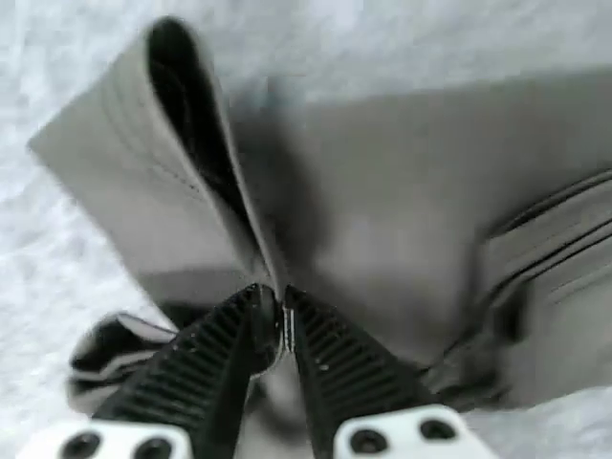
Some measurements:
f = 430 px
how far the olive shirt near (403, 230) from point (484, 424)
120 millimeters
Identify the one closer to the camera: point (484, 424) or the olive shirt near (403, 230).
The olive shirt near (403, 230)
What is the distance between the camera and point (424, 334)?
164 millimeters
